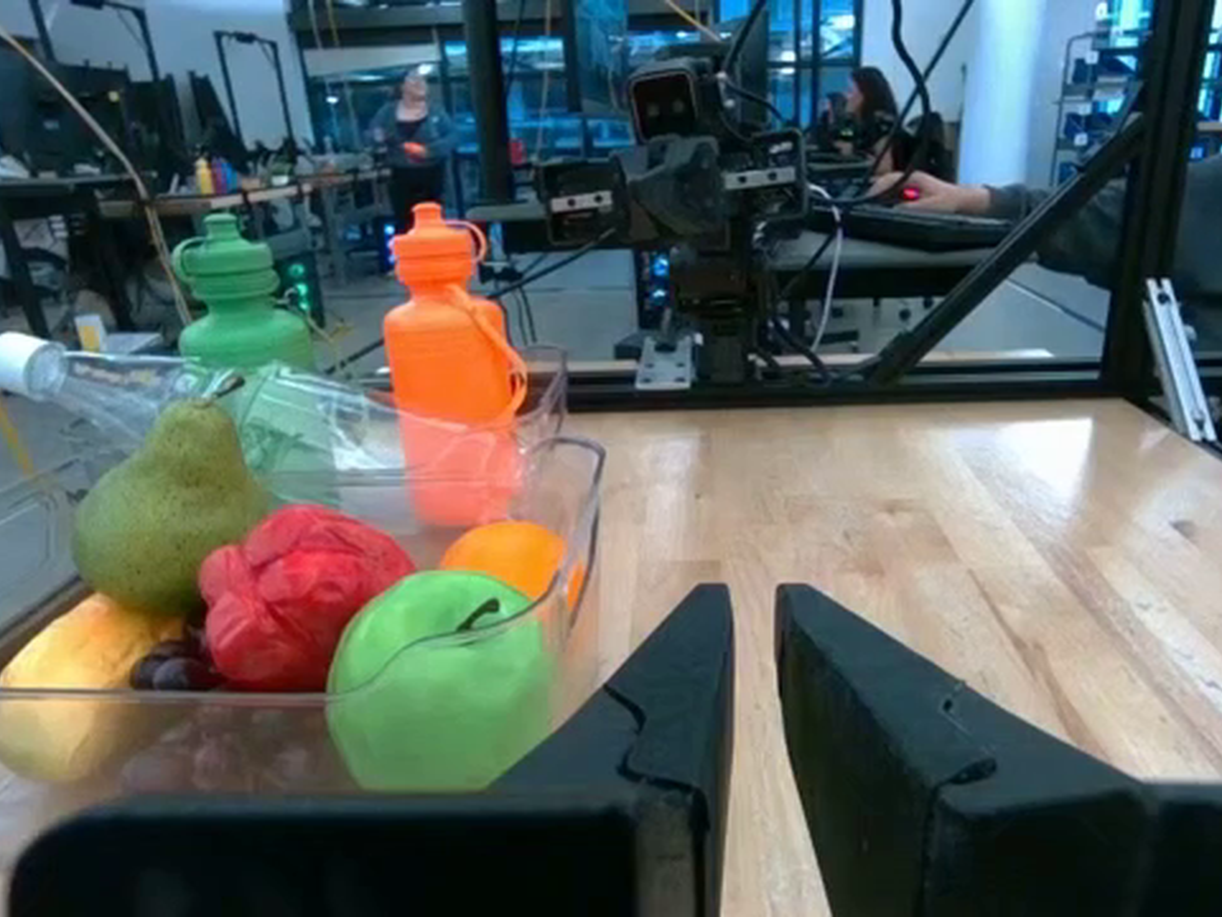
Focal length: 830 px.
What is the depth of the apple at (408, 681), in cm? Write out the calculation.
Physical size ≈ 7.2 cm
Edges: (329, 681), (551, 681)
Apparent size = 551 - 329 = 222 px
Depth = focal length · physical size / apparent size = 830 · 7.2 / 222 = 26.9 cm
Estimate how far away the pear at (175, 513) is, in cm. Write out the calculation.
Physical size ≈ 8.0 cm
Edges: (105, 595), (238, 440)
Apparent size = √((238 - 105)² + (595 - 440)²) = 204 px
Depth = focal length · physical size / apparent size = 830 · 8.0 / 204 = 32.5 cm
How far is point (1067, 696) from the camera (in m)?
0.368
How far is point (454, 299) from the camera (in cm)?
49.9
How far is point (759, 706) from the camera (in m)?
0.371
